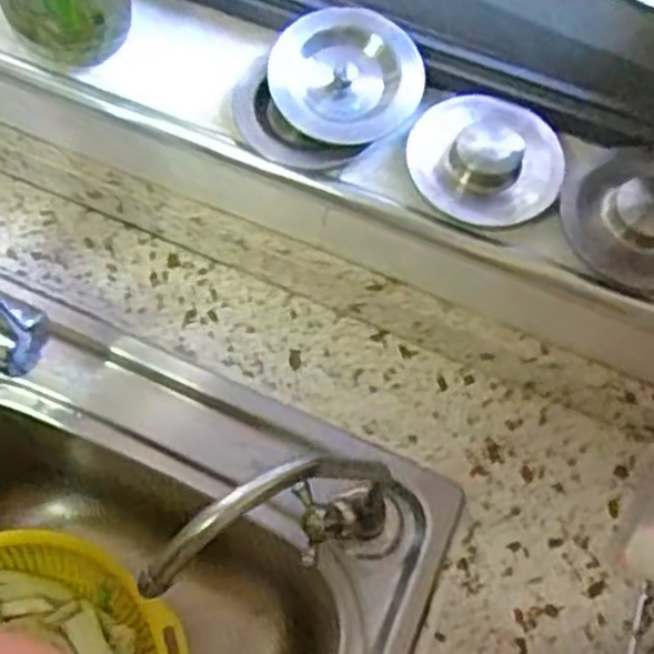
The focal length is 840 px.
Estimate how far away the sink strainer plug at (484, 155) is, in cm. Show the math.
Edges: (405, 162), (565, 162)
Physical size: about 8.8 cm
Size in pixels = 565 - 405 = 160 px
Depth = focal length * physical size / size in pixels = 840 * 8.8 / 160 = 46.2 cm
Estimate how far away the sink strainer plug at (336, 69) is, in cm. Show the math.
Edges: (266, 77), (426, 77)
Physical size: about 9.1 cm
Size in pixels = 426 - 266 = 160 px
Depth = focal length * physical size / size in pixels = 840 * 9.1 / 160 = 47.8 cm
